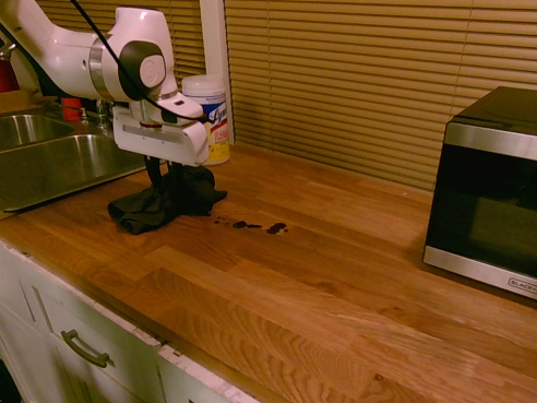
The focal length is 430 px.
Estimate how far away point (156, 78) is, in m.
0.66
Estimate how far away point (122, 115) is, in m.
0.80
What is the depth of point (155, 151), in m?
0.80
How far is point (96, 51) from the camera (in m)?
0.61
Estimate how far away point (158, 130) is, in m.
0.77
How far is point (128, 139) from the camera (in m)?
0.82
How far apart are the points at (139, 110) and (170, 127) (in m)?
0.06
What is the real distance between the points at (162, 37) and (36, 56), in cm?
18.4
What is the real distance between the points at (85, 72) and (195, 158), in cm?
21.5
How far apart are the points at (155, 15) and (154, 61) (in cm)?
8.1
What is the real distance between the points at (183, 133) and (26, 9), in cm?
26.8
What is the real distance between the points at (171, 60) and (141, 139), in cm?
16.1
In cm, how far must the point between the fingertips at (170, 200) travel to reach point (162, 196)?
1.9
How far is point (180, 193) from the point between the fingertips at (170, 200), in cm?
3.1
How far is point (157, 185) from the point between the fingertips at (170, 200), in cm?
4.1
